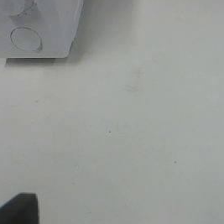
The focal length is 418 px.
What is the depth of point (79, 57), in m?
0.534
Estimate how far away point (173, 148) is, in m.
0.430
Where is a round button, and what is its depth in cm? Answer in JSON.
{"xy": [25, 38], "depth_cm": 49.3}
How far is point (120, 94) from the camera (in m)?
0.485
